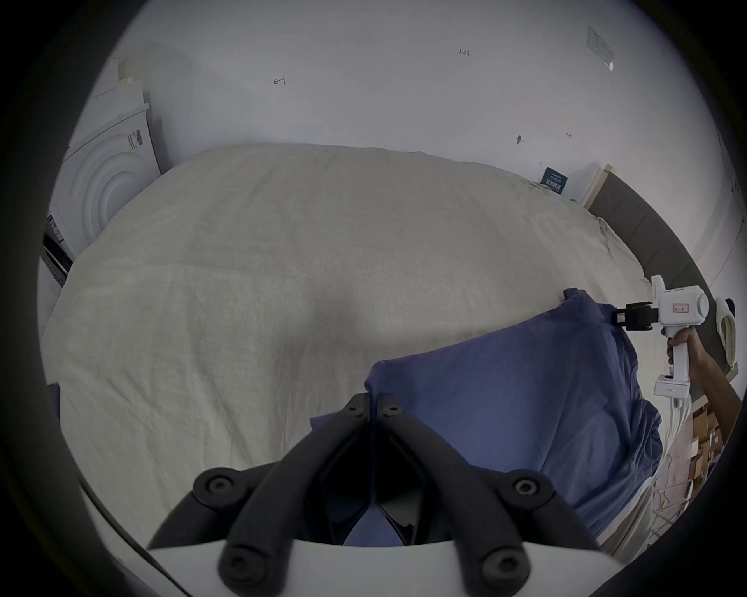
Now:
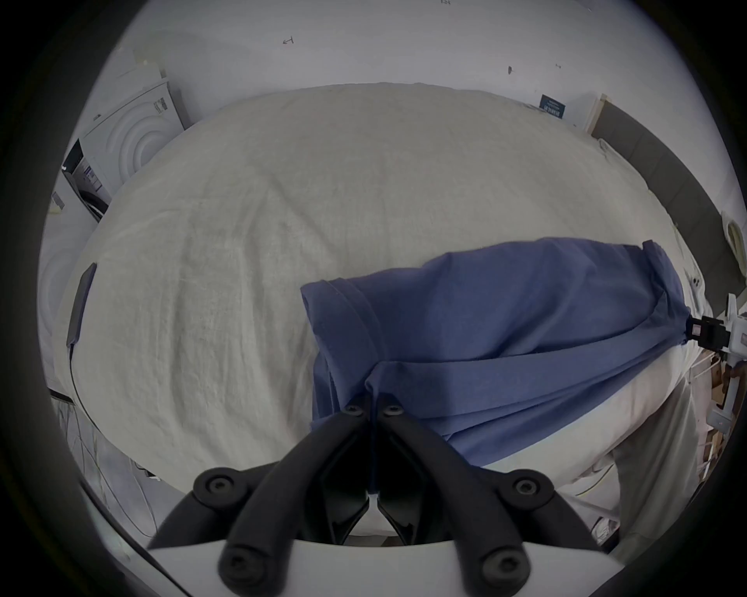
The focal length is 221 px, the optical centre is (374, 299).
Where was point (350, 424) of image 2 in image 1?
on the gripper
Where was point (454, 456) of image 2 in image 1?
on the gripper
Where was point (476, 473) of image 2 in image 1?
on the gripper
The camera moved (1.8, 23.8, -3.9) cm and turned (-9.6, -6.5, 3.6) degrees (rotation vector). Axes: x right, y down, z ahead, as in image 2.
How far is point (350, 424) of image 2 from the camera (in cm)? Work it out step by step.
Match in image 1: it moves with the camera, so can't triangulate
Depth ≈ 7.9 cm
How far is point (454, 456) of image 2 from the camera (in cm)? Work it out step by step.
Match in image 1: it moves with the camera, so can't triangulate
Depth ≈ 5.7 cm
